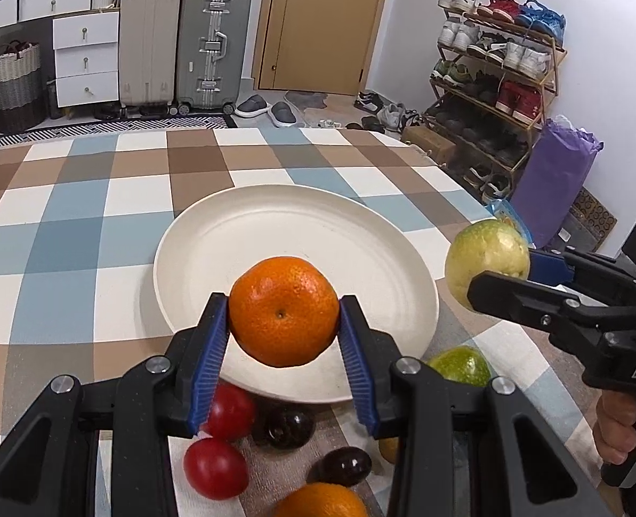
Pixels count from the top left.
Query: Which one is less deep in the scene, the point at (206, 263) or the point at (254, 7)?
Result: The point at (206, 263).
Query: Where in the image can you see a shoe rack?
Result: (495, 59)
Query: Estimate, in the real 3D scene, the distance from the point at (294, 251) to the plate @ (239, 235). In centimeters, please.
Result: About 5.1 centimetres.
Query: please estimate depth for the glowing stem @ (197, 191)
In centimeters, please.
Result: Not visible.
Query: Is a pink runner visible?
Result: No.
